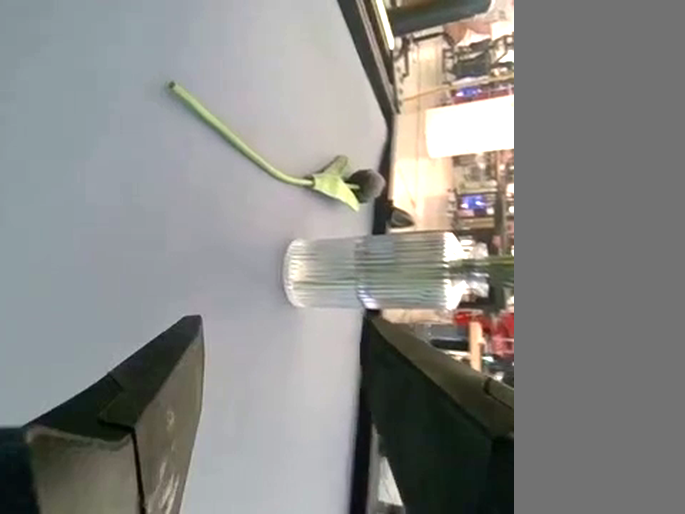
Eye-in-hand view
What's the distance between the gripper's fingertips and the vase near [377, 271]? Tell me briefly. Roughly 22.1 cm.
